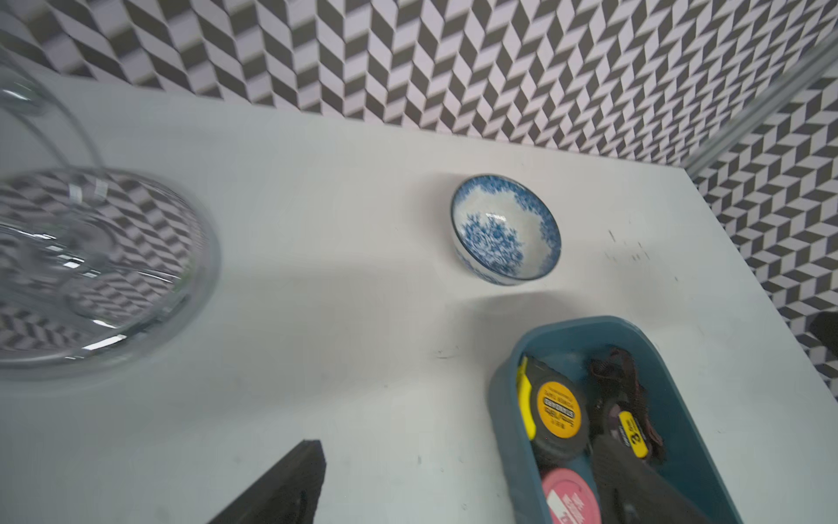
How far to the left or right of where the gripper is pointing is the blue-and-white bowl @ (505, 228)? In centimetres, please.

Right 8.3 cm

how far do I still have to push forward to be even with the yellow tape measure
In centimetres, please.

11.3 cm

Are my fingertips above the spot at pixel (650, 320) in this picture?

No

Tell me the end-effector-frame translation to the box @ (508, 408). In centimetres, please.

Right 5.5 cm / down 10.0 cm / forward 9.6 cm

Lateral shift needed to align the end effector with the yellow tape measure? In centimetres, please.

Right 10.4 cm

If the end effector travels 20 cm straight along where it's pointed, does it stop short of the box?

No

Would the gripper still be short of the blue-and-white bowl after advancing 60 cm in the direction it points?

No

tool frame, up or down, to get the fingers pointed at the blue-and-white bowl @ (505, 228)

Down

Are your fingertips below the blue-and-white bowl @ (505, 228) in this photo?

Yes

